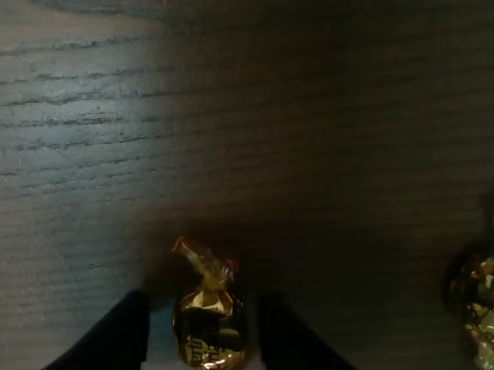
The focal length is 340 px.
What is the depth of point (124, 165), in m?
0.092
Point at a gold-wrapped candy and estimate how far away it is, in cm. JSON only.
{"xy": [208, 318], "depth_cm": 8.1}
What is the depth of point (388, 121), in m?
0.090
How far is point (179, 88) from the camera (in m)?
0.087
